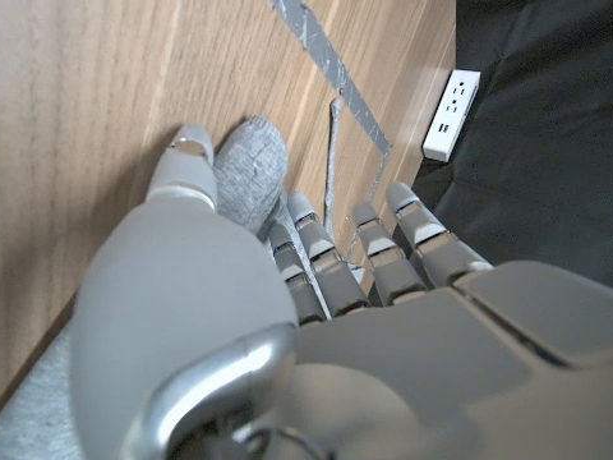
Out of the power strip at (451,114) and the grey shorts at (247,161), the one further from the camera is the power strip.
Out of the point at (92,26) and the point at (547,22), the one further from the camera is the point at (547,22).
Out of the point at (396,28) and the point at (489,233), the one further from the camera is the point at (489,233).
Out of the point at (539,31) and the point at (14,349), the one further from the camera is the point at (539,31).
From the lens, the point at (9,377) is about 0.098 meters away.
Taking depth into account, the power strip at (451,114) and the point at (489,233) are 0.218 meters apart.
